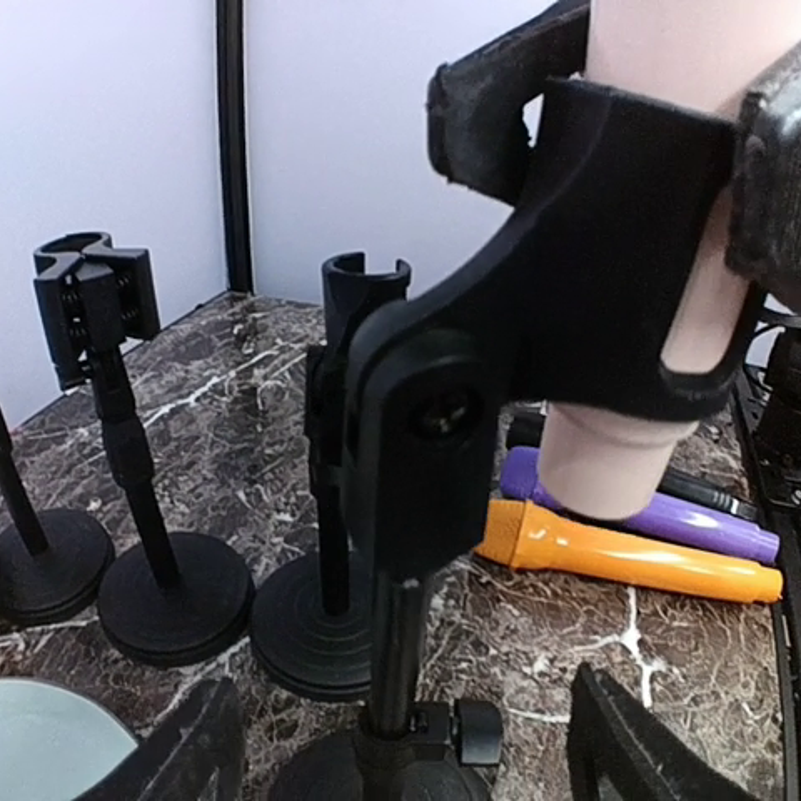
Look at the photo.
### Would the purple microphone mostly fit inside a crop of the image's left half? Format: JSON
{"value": "no"}

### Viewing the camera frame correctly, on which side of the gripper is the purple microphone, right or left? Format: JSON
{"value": "right"}

